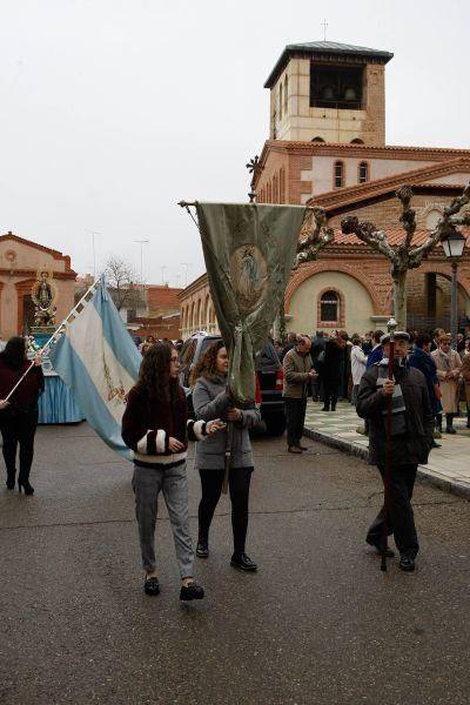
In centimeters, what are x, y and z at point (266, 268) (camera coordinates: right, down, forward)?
(24, -64, 563)

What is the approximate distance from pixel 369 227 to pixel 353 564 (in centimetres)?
1015

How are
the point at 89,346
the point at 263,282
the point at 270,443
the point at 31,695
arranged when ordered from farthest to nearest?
1. the point at 270,443
2. the point at 89,346
3. the point at 263,282
4. the point at 31,695

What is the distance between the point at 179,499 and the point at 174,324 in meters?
71.0

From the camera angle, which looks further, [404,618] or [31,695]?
[404,618]

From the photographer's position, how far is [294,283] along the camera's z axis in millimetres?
29078

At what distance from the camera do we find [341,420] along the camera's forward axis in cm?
1540

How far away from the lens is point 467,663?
3.93 metres

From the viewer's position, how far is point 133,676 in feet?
12.3

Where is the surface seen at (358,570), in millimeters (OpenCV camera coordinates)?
(933, 1640, 5547)

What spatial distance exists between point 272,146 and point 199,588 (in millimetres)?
40978

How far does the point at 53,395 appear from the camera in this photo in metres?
15.6

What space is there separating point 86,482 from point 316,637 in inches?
213

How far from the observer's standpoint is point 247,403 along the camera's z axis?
18.0ft

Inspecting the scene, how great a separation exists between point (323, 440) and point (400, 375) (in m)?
7.11

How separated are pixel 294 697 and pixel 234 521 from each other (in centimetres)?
215

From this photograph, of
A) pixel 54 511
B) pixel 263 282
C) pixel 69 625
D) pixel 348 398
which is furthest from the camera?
pixel 348 398

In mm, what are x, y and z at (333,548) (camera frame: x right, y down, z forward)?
(819, 1633, 6156)

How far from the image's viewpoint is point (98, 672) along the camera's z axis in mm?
3801

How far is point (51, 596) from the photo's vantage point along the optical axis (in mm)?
4977

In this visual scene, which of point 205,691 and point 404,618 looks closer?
point 205,691

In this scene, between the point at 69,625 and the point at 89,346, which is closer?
the point at 69,625

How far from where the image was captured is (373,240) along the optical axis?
48.0 ft
